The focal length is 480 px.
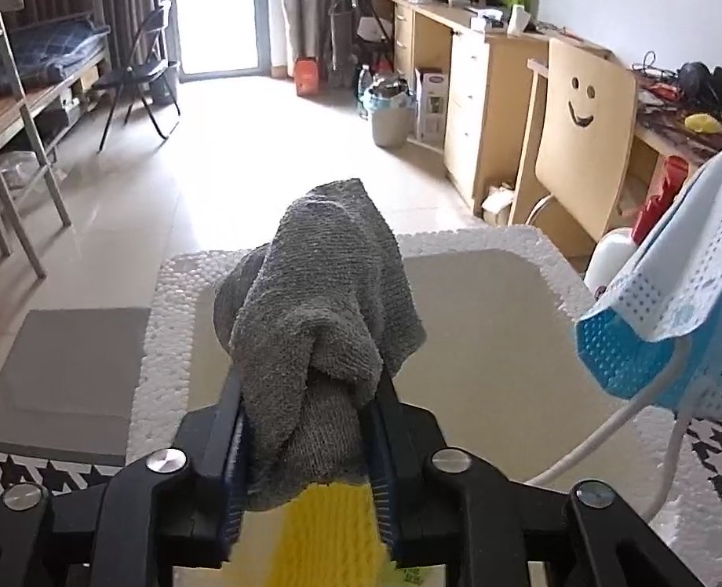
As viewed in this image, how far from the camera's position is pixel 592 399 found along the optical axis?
15.7 cm

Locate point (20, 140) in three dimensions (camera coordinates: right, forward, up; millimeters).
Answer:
(-1617, 1802, 703)

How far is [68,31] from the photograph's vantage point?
2.398 m

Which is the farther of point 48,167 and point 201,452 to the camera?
point 48,167

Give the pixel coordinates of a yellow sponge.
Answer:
(311, 570)

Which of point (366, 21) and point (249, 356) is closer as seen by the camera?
point (249, 356)

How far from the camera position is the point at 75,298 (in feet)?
4.721

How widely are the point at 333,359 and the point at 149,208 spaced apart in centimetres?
204.8

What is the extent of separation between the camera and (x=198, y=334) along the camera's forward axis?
0.165 metres

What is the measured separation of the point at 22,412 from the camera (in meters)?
0.294

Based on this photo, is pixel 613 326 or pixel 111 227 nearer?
pixel 613 326

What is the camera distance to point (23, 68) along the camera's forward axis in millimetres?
2040

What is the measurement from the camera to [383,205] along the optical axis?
198.6cm

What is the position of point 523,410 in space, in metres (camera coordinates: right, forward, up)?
(0.072, 0.203, -0.052)

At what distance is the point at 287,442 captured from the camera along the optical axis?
3.52 inches

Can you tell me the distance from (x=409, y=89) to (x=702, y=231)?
8.001ft

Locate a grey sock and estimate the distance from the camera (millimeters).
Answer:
[319, 311], 97 millimeters

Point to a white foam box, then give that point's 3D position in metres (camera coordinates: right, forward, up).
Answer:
(177, 326), at (-0.064, 0.162, -0.013)

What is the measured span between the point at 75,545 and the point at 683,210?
13.0 cm

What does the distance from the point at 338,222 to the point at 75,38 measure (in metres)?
3.253
